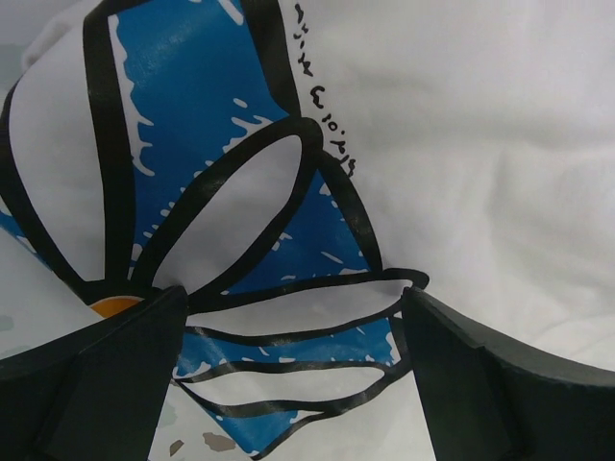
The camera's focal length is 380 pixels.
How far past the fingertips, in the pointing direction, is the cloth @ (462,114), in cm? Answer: Around 4.8 centimetres forward.
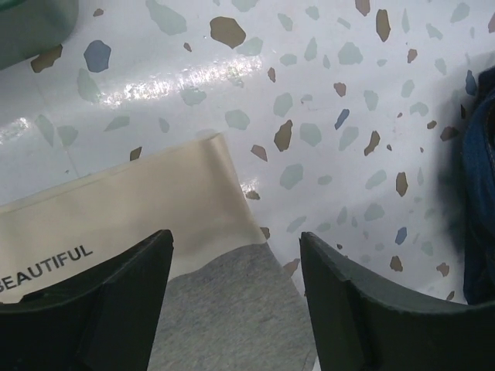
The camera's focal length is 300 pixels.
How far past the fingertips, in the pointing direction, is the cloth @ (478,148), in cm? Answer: Around 9.3 centimetres forward.
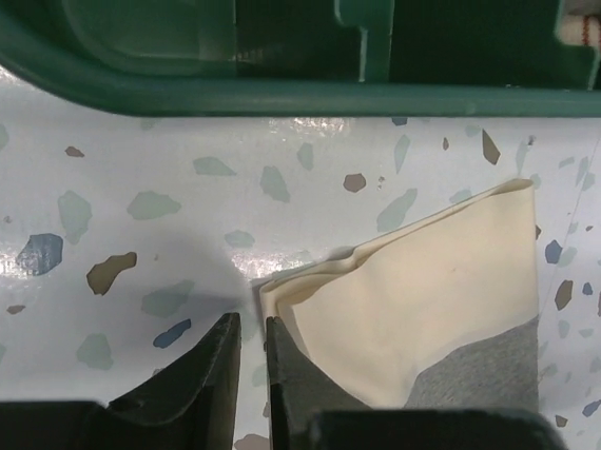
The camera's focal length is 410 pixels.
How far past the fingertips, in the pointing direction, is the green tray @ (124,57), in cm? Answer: Around 4.7 centimetres forward.
